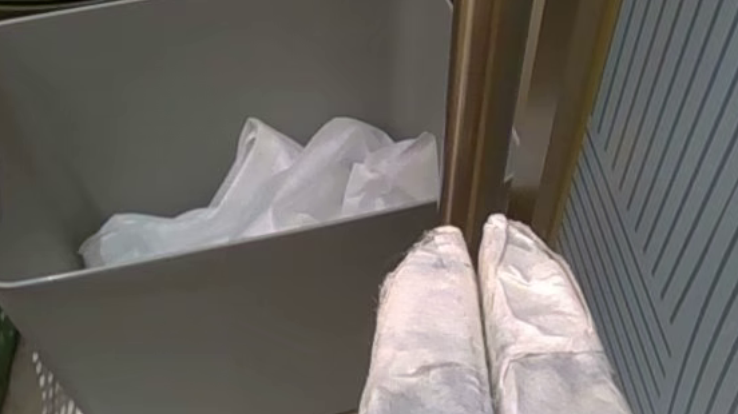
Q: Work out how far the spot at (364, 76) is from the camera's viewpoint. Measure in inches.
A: It's 31.3 in away.
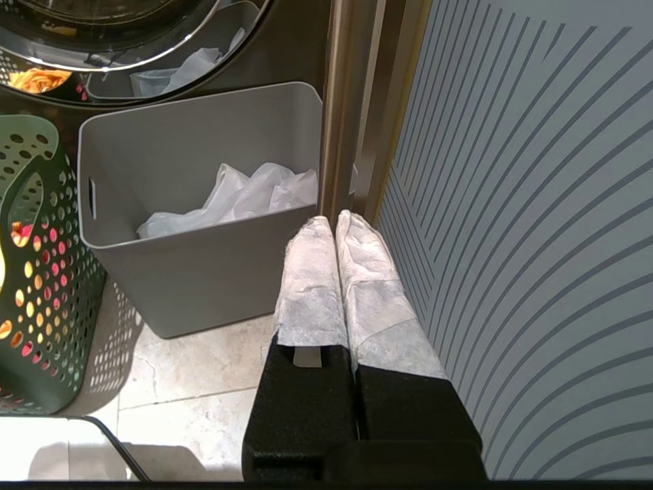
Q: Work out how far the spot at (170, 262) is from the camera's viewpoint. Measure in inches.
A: It's 22.2 in away.
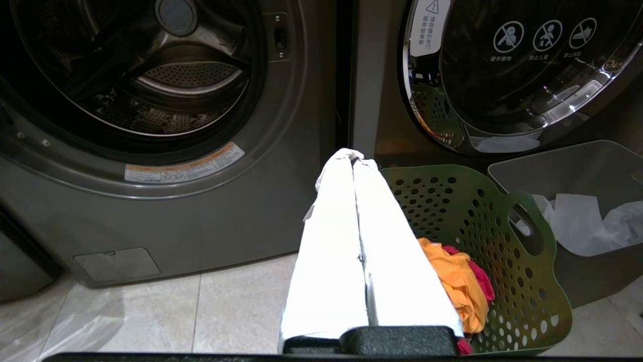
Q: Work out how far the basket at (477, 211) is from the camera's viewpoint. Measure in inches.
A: It's 27.9 in away.
